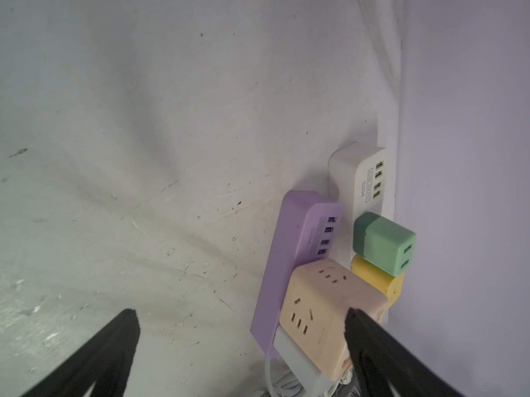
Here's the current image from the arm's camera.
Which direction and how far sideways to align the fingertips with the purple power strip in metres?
0.052 m to the right.
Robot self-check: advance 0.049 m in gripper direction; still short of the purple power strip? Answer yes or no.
Yes.
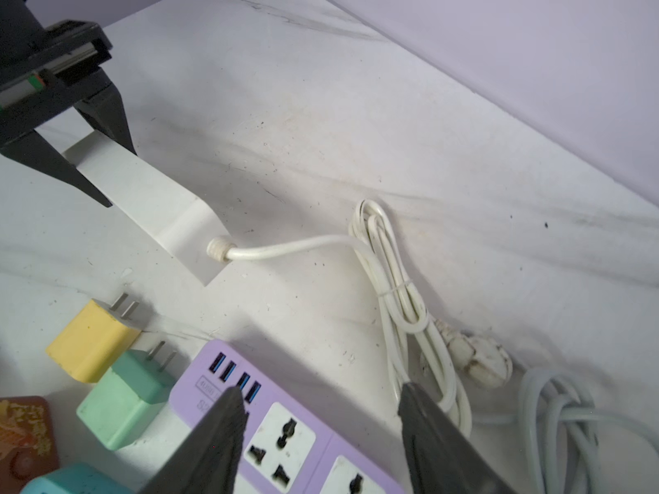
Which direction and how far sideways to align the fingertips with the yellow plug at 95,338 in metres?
0.169 m to the left.
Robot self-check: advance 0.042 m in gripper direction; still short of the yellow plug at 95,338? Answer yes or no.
Yes.
